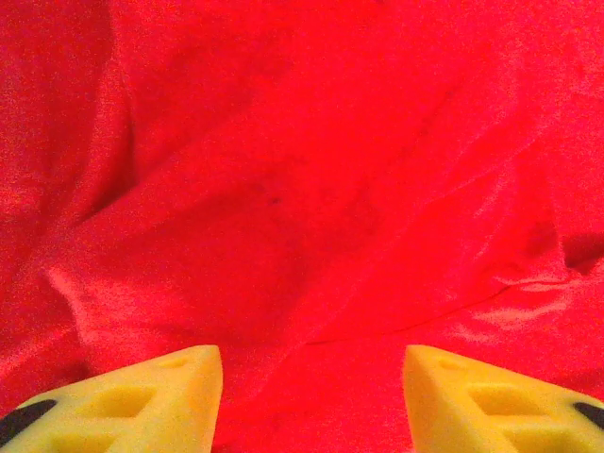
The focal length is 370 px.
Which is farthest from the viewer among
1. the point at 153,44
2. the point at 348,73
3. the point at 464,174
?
the point at 464,174

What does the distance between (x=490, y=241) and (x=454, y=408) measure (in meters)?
0.131

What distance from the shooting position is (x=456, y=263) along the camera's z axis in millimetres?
168

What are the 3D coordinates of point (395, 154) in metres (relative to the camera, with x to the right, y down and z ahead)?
(0.037, -0.030, 0.153)

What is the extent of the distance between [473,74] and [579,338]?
0.513ft

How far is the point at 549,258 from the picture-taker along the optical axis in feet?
0.605

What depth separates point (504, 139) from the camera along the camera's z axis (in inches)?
6.75

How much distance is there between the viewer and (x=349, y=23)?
14.2 centimetres

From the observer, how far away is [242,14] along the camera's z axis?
0.130m

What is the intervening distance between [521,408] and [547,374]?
167 millimetres

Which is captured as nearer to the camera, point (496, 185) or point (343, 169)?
point (343, 169)

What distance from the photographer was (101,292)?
128mm

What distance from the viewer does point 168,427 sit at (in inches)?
2.44

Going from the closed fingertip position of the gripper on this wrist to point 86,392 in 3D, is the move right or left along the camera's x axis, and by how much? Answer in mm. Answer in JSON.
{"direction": "left", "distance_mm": 42}

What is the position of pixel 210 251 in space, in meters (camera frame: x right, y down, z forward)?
(-0.035, 0.009, 0.137)

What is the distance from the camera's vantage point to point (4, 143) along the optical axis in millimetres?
119

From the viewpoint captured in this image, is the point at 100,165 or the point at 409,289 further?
the point at 409,289

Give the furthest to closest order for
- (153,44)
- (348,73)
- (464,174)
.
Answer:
(464,174), (348,73), (153,44)

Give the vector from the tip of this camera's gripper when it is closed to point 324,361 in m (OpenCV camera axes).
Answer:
(0.006, 0.024, 0.068)

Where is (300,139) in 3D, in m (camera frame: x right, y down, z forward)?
(-0.002, -0.034, 0.142)

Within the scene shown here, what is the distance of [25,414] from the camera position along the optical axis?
6.0 centimetres

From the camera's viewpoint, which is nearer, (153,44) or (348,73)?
(153,44)

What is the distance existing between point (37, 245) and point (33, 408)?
0.083m

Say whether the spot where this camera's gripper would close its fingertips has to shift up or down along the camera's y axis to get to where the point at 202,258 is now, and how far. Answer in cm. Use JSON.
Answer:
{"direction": "up", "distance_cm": 2.4}

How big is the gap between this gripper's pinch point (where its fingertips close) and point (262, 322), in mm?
53

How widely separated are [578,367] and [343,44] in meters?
0.213

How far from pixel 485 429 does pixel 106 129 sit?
0.134 metres
